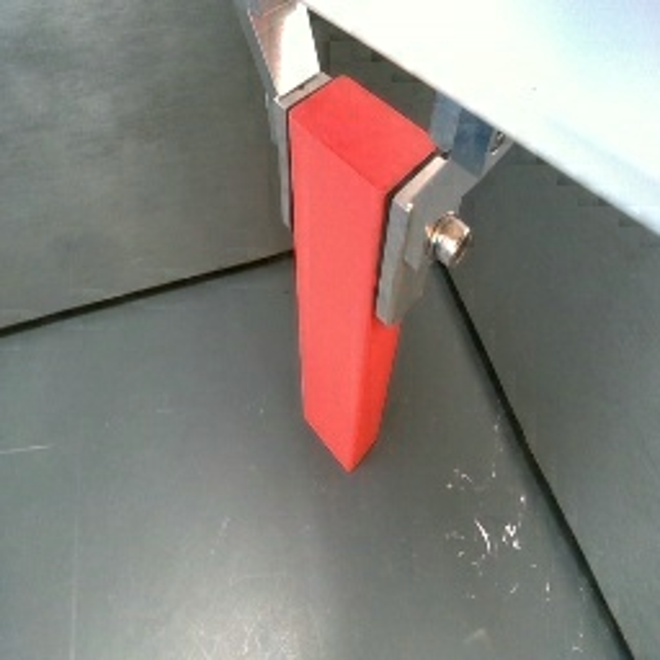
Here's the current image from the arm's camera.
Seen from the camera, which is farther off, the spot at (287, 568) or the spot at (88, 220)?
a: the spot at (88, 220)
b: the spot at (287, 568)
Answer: a
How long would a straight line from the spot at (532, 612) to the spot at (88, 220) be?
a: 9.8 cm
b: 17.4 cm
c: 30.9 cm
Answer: c
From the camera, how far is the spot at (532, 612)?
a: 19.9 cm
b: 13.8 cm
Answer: a
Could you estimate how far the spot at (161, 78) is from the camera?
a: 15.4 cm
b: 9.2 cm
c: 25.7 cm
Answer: c
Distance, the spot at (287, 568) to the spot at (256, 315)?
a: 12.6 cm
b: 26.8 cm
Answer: a
